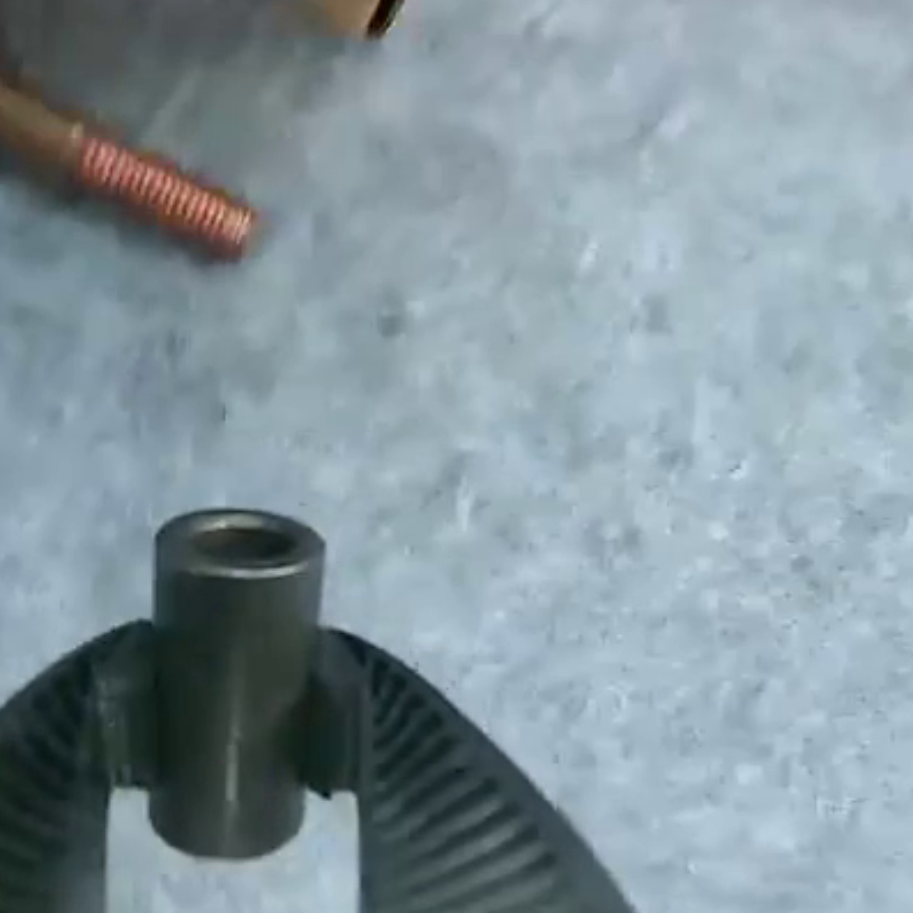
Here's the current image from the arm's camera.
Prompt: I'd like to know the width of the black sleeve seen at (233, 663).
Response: around 0.017 metres

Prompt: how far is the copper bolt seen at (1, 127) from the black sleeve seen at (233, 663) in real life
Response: around 0.086 metres

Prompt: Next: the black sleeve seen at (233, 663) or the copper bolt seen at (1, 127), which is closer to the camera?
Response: the black sleeve

